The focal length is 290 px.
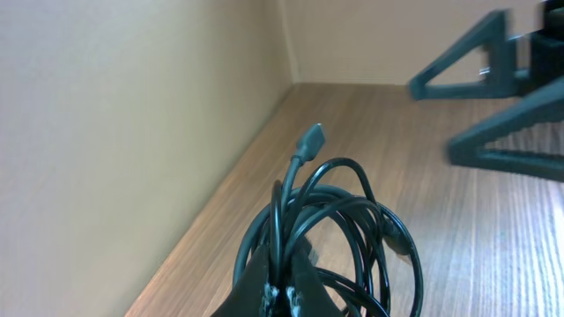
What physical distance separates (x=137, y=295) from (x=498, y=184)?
68.8cm

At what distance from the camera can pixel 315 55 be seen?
0.86m

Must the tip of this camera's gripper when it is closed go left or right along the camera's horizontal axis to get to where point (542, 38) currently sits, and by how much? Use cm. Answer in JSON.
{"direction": "right", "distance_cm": 17.3}

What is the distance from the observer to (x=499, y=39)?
0.20m

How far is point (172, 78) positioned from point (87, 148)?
0.640 feet

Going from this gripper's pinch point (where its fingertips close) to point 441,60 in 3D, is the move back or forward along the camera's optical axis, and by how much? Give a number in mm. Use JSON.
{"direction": "forward", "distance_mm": 121}

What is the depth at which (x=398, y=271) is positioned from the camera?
44.2 centimetres

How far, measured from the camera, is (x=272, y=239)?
91mm

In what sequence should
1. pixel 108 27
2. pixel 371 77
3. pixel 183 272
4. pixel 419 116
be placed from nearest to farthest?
pixel 108 27 < pixel 183 272 < pixel 419 116 < pixel 371 77

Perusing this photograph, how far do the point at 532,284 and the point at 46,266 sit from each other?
2.199ft

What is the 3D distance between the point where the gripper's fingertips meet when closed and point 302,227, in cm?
1.4

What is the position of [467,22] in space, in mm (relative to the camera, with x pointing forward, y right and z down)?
(637, 417, -309)

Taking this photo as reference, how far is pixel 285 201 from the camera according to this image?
10.5 cm

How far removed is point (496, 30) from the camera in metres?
0.20

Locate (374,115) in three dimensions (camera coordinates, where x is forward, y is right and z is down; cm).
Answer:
(73.2, 23.5, -11.2)

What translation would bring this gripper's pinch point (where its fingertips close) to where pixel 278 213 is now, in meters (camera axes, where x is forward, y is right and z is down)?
(0.003, 0.000, -0.015)

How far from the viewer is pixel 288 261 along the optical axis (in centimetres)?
8.6

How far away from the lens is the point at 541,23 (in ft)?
0.64

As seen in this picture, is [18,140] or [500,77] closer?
[500,77]

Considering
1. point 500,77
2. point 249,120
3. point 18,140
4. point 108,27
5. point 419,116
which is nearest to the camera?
point 500,77

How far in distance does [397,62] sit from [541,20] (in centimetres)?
61.3

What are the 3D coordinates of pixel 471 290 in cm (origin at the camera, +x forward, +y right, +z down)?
(40.1, 26.8, 18.6)

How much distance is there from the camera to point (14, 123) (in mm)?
342

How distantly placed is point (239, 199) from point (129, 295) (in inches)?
10.56

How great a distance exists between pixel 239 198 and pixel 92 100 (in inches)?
13.07

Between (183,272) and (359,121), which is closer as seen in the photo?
(183,272)

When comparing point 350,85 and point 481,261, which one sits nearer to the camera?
point 481,261
